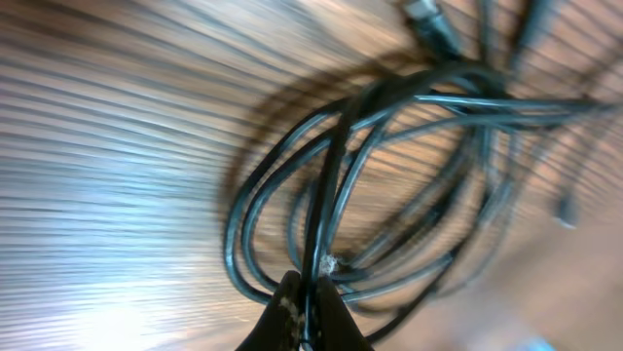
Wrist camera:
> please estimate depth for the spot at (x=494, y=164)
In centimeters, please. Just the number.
19.4
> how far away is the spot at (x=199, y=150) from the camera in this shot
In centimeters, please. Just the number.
10.8
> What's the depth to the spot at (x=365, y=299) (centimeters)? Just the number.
22.1
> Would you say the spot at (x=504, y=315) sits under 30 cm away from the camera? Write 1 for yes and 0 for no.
0
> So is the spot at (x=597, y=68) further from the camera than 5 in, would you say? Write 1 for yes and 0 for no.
1
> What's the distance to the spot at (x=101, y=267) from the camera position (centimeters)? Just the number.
11.8
